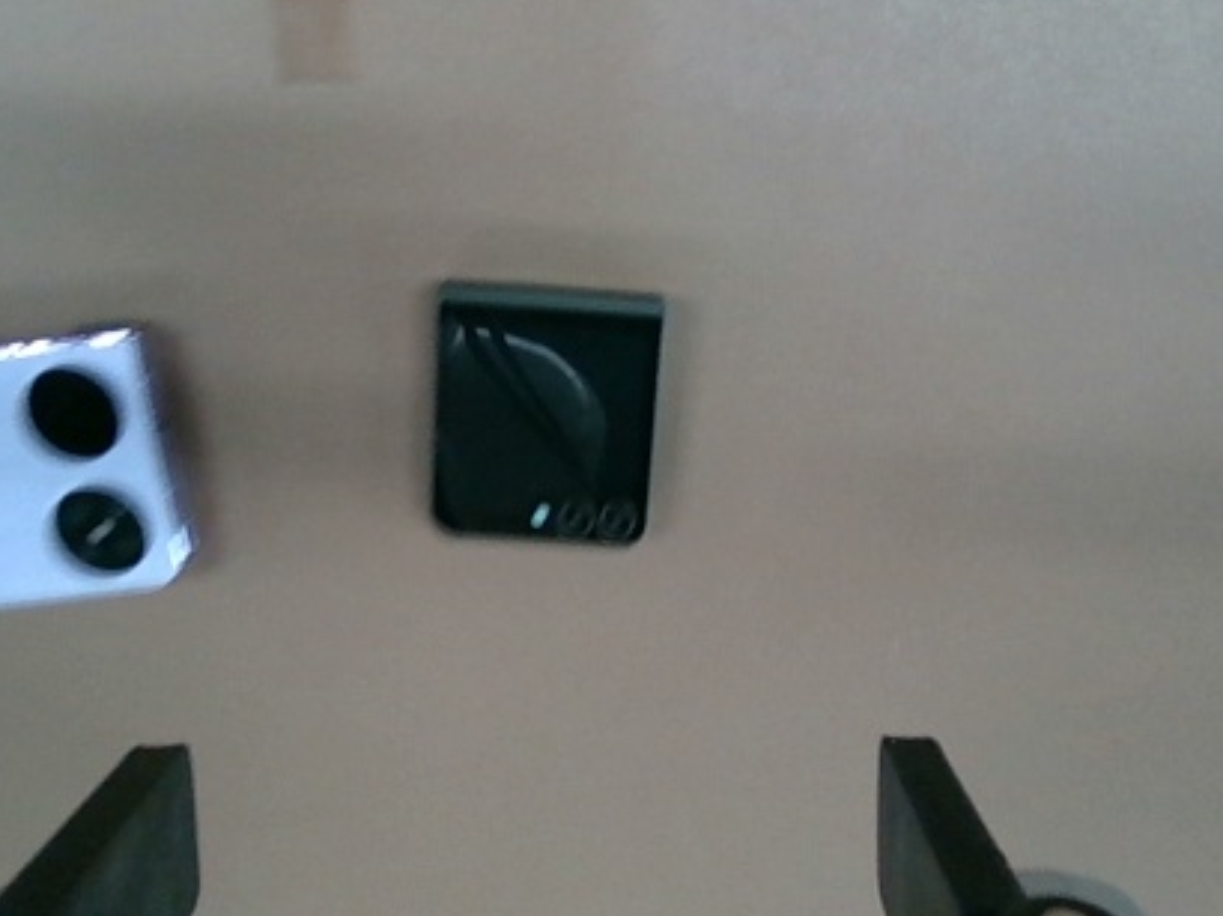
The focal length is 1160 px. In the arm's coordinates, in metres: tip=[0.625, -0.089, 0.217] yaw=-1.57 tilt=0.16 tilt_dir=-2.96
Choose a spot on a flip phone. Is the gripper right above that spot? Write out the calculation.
Flip phone: at (550, 413)
Where the gripper would land: (563, 360)
Gap right in the image ≈ -0.004 m
Gap up in the image ≈ -0.017 m
Image right, in the arm's axes = (cos(yaw), sin(yaw)) = (cos(-1.57), sin(-1.57)) = (0.001, -1.000)
Image up, in the arm's axes = (-sin(yaw), cos(yaw)) = (1.000, 0.001)
Move = gap right × image right + gap up × image up = -0.004 × (0.001, -1.000) + (-0.017) × (1.000, 0.001) = (-0.017, 0.004) m
Target = tip + move = (0.625, -0.089) + (-0.017, 0.004) = (0.608, -0.085) m
Distance to move = √((-0.017)² + 0.004²) = 0.017 m
Lined up (within 0.02 m)? 0.017 < 0.02, so yes
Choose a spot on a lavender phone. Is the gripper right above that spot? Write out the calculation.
Lavender phone: at (49, 463)
Where the gripper would land: (563, 360)
Gap right in the image ≈ -0.165 m
Gap up in the image ≈ -0.028 m
Image right, in the arm's axes = (cos(yaw), sin(yaw)) = (cos(-1.57), sin(-1.57)) = (0.001, -1.000)
Image up, in the arm's axes = (-sin(yaw), cos(yaw)) = (1.000, 0.001)
Move = gap right × image right + gap up × image up = -0.165 × (0.001, -1.000) + (-0.028) × (1.000, 0.001) = (-0.028, 0.165) m
Target = tip + move = (0.625, -0.089) + (-0.028, 0.165) = (0.597, 0.076) m
Distance to move = √((-0.028)² + 0.165²) = 0.167 m
Lined up (within 0.02 m)? 0.167 ≥ 0.02, so no
